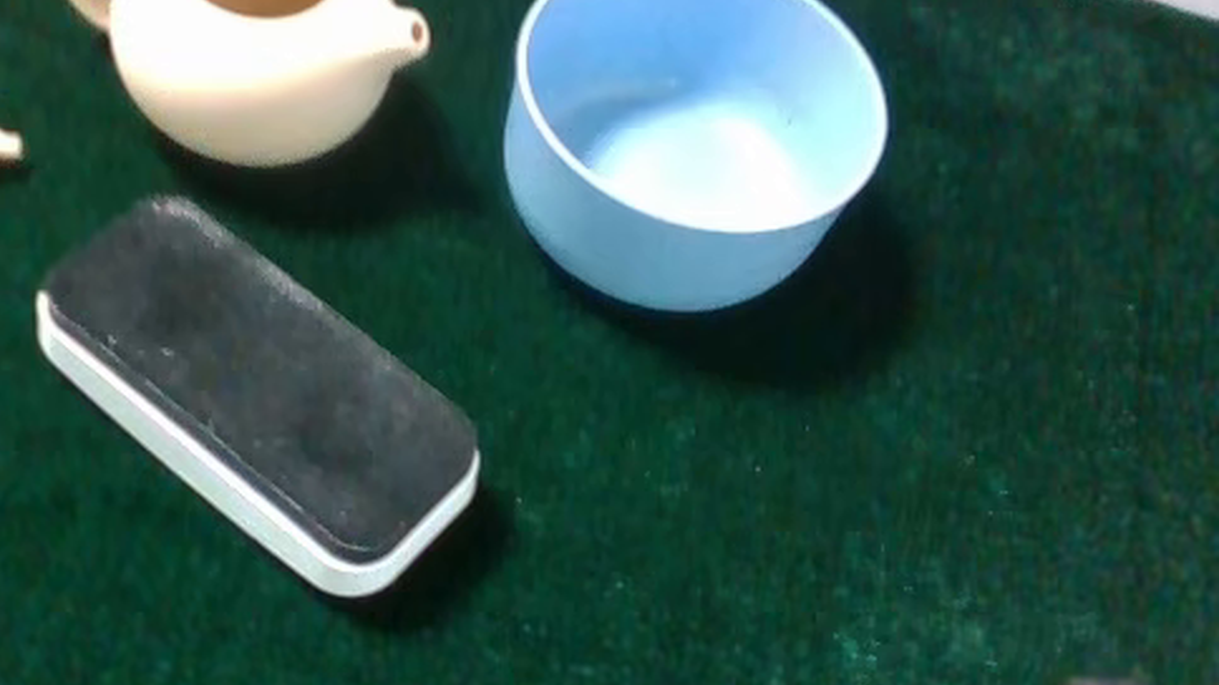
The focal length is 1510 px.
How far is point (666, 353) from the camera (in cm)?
46.9
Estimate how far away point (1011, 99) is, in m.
0.550
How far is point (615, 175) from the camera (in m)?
0.503
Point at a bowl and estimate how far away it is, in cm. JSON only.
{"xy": [696, 127], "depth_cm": 51.8}
